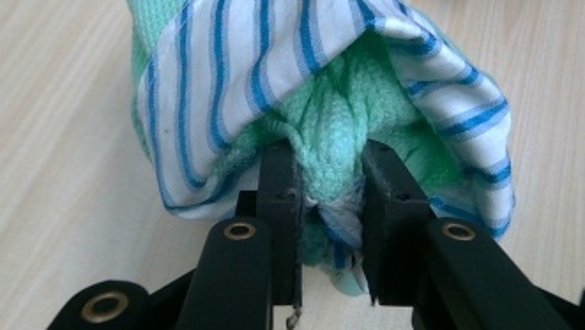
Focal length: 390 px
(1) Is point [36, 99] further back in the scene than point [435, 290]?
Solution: yes
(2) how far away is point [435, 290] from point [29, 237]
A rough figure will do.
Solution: Best guess: 190 mm.
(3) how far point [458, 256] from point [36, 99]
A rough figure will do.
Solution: 222 mm
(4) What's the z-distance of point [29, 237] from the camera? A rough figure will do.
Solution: Its depth is about 184 mm.
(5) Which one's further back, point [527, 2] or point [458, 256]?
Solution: Point [527, 2] is more distant.
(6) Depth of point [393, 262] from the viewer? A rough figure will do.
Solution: Roughly 79 mm.
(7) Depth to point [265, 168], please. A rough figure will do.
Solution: About 89 mm from the camera.
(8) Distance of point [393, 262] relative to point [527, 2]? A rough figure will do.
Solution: approx 260 mm
